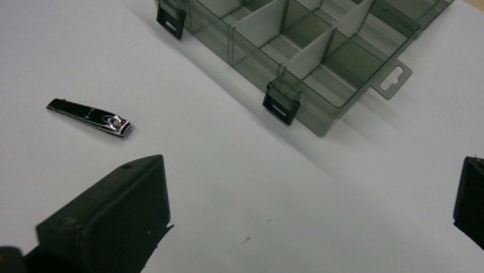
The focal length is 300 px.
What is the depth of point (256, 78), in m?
0.23
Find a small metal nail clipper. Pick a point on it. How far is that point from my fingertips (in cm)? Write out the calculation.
Where the fingertips would meet: at (307, 163), depth ≈ 11.2 cm
Small metal nail clipper: at (91, 117), depth ≈ 19.0 cm
Forward = object depth − fingertip depth = 19.0 − 11.2 = 7.8 cm
Right of the fingertips ≈ -13.4 cm
Down from the fingertips ≈ -2.5 cm
Total distance = √(forward² + right² + down²) = √(7.8² + (-13.4)² + (-2.5)²) = 15.7 cm
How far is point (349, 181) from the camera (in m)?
0.21
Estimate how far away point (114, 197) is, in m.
0.07
